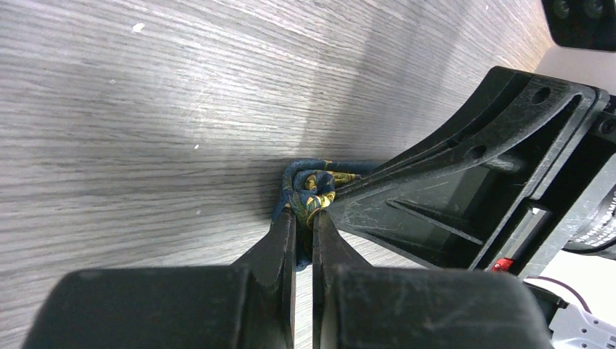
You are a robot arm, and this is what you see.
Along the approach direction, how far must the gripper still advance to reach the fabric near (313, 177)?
Approximately 1.8 centimeters.
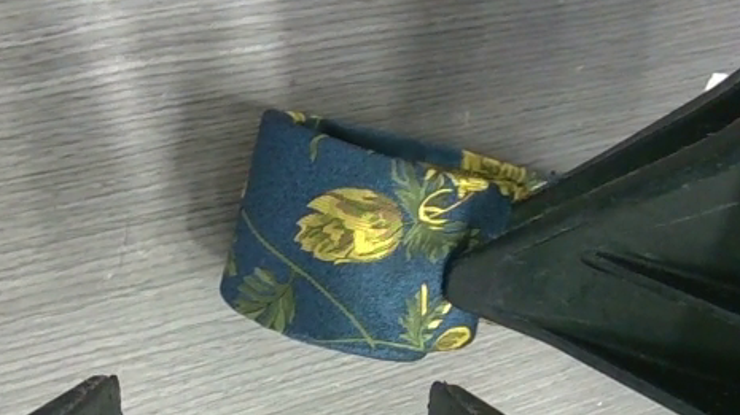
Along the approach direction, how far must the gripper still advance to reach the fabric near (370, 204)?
Approximately 4.1 centimeters.
